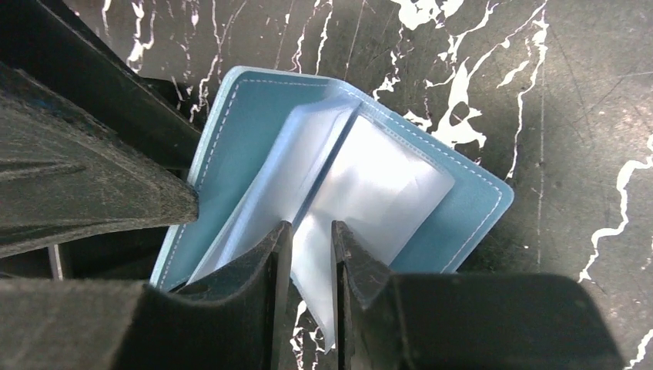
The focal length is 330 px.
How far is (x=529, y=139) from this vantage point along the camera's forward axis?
0.404 ft

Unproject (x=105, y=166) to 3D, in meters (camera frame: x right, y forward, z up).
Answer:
(-0.061, 0.091, 0.006)

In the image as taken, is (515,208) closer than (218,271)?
No

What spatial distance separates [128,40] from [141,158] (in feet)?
0.625

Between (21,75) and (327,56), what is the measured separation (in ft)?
0.378

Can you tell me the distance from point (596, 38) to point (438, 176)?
68mm

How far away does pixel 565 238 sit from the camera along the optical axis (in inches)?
4.82

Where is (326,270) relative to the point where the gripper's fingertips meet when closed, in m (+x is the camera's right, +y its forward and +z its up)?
(0.008, 0.013, -0.022)

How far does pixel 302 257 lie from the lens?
0.166 m

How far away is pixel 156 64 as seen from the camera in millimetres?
223

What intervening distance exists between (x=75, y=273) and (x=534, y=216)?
0.218 metres

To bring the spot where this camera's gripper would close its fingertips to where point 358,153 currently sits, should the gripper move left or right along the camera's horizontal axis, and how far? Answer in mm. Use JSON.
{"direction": "right", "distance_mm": 21}

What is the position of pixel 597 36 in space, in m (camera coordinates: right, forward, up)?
(0.089, 0.109, 0.050)

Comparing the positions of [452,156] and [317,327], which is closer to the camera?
[452,156]

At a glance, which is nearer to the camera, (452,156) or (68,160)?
(68,160)

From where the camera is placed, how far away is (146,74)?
23.0 centimetres

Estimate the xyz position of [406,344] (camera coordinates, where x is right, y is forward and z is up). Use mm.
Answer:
(10, 42, -20)

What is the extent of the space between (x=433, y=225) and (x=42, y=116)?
130 millimetres

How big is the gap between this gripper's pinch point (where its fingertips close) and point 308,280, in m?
0.034

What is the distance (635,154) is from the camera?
0.109 m

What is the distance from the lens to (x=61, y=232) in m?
0.096

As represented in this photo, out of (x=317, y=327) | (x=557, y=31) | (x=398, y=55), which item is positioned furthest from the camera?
(x=317, y=327)

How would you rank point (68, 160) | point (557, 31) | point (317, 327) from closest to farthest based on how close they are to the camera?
point (68, 160)
point (557, 31)
point (317, 327)

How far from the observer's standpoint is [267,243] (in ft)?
0.377

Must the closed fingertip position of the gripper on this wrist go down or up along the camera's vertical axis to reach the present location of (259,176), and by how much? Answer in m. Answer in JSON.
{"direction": "up", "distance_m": 0.022}

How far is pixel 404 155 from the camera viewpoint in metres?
0.138

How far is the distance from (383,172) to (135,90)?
97 millimetres
